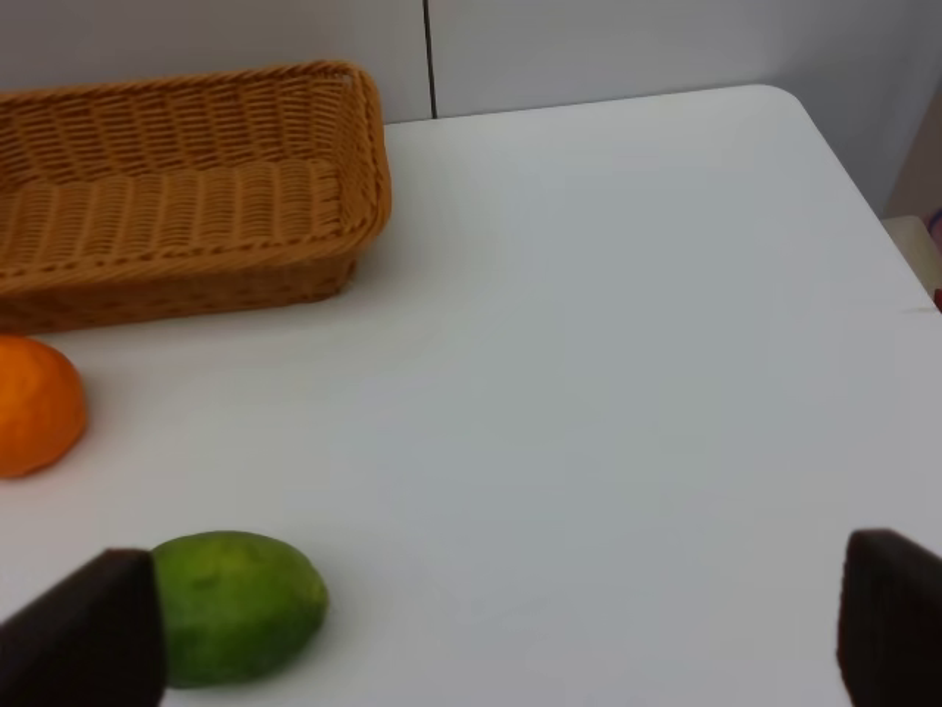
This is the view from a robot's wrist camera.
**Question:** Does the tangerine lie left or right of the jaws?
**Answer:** left

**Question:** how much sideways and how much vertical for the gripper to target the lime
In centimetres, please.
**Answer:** left 9 centimetres / down 15 centimetres

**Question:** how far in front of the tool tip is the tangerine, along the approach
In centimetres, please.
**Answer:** roughly 30 centimetres

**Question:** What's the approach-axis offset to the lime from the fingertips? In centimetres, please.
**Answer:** roughly 19 centimetres

